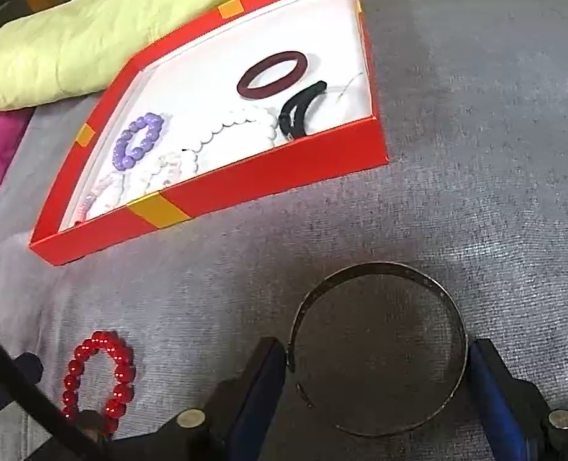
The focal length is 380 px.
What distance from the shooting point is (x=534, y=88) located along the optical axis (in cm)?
17.0

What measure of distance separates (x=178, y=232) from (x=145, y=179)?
0.067 m

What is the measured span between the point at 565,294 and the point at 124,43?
47.3 centimetres

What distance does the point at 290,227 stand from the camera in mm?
177

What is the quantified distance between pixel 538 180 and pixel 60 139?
51.7 centimetres

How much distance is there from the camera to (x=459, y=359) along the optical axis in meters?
0.112

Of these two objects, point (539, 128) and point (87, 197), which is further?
point (87, 197)

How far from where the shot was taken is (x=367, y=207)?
0.166 m

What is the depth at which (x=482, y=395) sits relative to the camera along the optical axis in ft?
0.290

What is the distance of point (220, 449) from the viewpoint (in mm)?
74

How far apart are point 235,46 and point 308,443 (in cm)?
32.1

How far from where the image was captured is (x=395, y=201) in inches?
6.35

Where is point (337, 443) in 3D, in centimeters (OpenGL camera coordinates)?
(1.5, -7.3, -11.5)

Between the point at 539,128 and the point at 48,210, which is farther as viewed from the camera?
the point at 48,210

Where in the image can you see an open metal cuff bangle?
(379, 349)

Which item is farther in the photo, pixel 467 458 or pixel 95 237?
pixel 95 237

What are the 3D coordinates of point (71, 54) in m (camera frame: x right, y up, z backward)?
(-0.285, 0.219, -0.394)

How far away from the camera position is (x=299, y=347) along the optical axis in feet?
0.457
